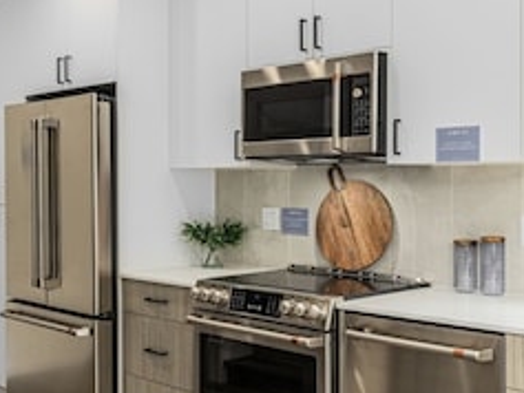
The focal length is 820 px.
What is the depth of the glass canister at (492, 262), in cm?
305.3
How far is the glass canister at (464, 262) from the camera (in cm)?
314.8
